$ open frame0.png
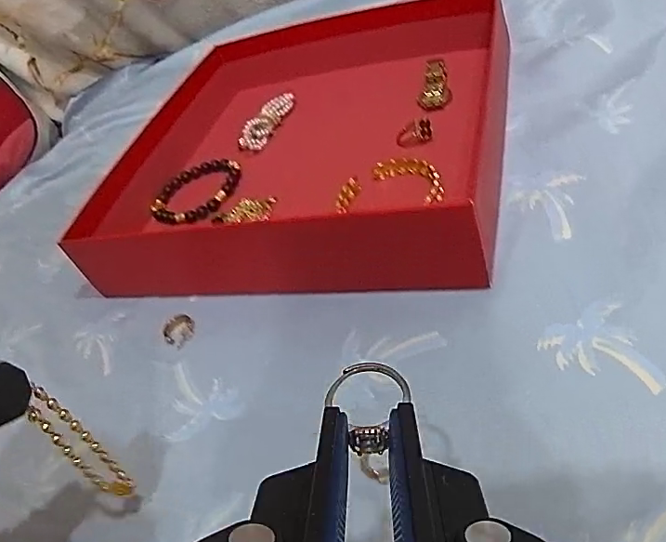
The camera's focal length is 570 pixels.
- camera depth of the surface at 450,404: 214 millimetres.
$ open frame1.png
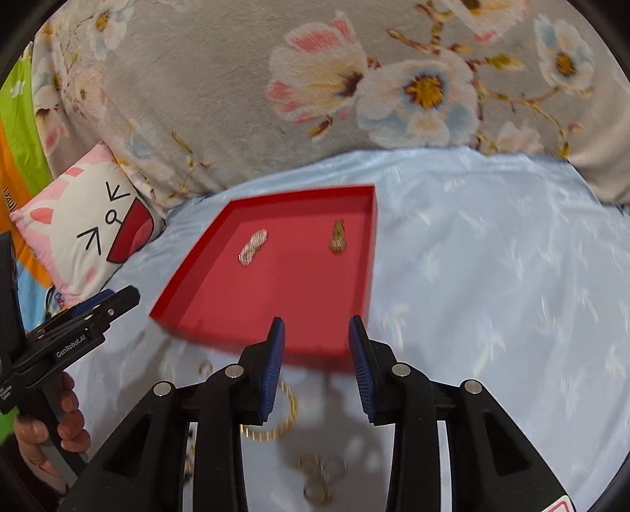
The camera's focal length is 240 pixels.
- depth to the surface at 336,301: 256 millimetres.
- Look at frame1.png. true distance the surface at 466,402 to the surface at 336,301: 201 millimetres.
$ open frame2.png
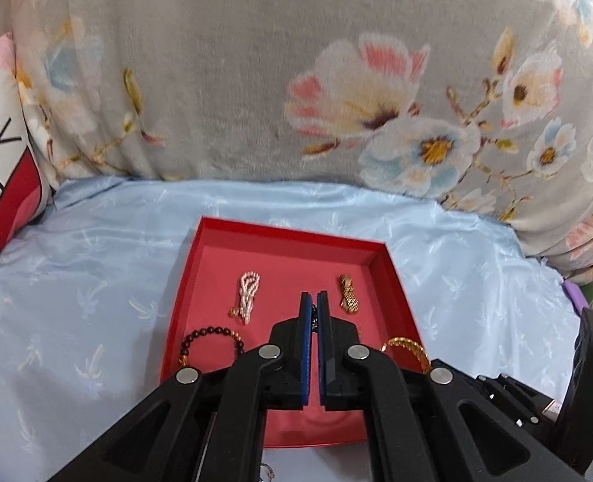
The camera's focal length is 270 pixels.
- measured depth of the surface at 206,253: 326 millimetres.
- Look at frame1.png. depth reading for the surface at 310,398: 188 millimetres.
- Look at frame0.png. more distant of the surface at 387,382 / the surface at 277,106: The surface at 277,106.
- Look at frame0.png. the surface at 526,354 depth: 218 millimetres.
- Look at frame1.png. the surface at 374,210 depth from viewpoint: 281 millimetres.
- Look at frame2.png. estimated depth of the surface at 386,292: 322 millimetres.
